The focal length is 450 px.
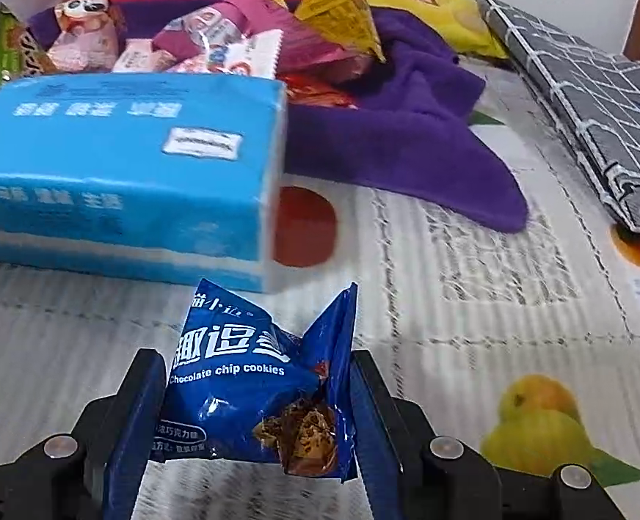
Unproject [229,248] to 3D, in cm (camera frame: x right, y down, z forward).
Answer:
(-3.2, -0.4, 15.6)

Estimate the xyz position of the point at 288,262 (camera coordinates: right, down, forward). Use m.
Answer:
(-0.013, 0.001, 0.195)

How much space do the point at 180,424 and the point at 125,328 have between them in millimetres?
76

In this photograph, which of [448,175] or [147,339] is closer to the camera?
[147,339]

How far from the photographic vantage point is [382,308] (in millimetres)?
183

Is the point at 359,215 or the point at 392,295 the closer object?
the point at 392,295

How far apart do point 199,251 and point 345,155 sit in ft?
0.33

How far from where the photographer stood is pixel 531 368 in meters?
0.17

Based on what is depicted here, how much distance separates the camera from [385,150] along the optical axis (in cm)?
22.0

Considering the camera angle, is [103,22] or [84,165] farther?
[103,22]

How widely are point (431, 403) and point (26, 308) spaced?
0.17 metres

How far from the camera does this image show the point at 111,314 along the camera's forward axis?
166mm

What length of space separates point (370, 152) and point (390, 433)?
0.16 m

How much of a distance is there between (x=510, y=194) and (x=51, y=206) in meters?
0.21

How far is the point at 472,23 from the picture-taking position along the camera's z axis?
377mm

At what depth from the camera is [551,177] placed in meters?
0.26

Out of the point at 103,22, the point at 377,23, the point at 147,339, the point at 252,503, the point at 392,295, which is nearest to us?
the point at 252,503

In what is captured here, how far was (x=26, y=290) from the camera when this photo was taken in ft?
0.55

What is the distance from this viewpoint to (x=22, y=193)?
13.9cm

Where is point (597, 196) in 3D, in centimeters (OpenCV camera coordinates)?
(18.1, -3.8, 25.0)

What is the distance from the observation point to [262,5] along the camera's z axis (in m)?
0.24

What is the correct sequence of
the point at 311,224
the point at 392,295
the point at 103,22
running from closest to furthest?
1. the point at 392,295
2. the point at 311,224
3. the point at 103,22

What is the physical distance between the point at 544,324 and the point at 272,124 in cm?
14.4
